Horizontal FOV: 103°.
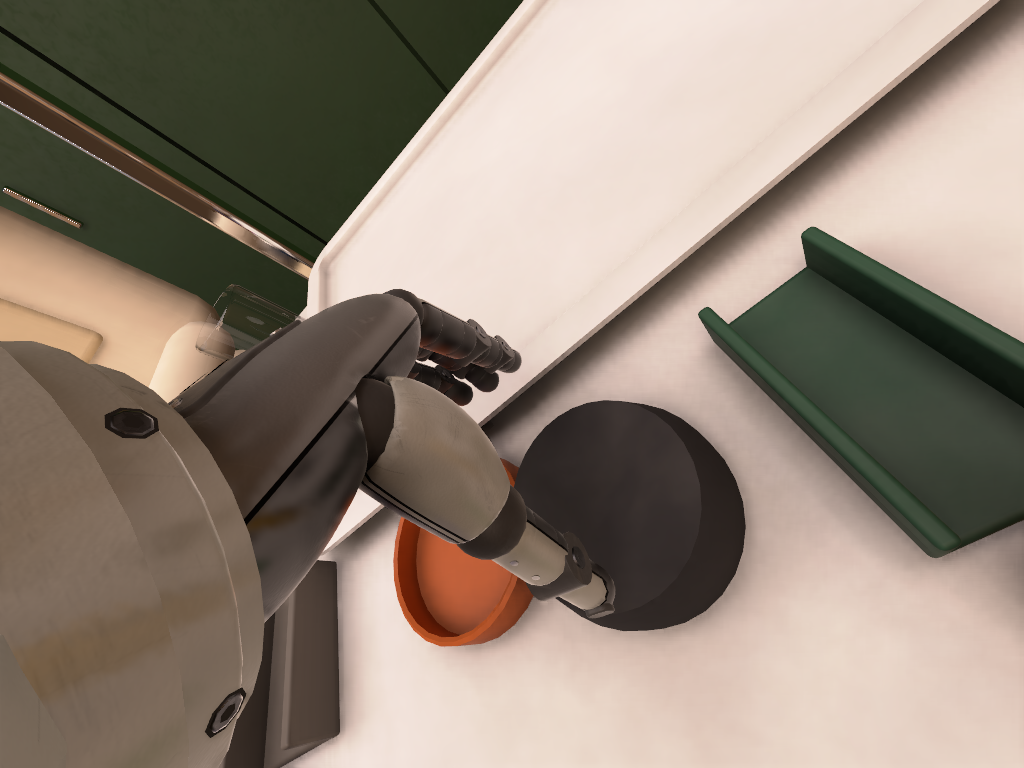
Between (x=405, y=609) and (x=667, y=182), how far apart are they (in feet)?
0.971

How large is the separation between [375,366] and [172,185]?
0.818 metres

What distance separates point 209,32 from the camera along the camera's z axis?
1.528m

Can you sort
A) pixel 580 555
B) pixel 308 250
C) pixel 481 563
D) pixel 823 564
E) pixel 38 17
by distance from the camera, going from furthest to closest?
pixel 308 250
pixel 38 17
pixel 481 563
pixel 823 564
pixel 580 555

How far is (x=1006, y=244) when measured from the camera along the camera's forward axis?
0.144 metres

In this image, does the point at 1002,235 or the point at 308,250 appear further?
the point at 308,250

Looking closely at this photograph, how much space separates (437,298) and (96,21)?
2134 mm

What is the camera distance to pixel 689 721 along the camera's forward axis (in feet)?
0.487

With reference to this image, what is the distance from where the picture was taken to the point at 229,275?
7.085 ft

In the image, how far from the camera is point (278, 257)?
2.508 feet

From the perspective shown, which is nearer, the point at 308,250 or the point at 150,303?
the point at 150,303

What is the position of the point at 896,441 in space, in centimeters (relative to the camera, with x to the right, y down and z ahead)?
(13.1, 2.0, 13.8)

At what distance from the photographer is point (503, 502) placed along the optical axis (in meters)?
0.090

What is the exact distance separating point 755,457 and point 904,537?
0.161 feet

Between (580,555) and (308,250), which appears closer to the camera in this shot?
(580,555)

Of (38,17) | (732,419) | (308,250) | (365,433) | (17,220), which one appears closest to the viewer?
(365,433)

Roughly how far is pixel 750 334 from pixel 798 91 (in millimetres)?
142

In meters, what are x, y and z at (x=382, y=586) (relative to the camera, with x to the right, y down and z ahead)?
(-0.089, 0.140, 0.278)

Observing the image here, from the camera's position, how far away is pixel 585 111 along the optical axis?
331 millimetres

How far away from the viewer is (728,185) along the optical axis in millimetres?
197

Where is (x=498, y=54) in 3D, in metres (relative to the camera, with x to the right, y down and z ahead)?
(-0.016, -0.391, 0.478)

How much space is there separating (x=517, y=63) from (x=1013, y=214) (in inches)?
18.32

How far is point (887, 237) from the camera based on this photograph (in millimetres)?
168
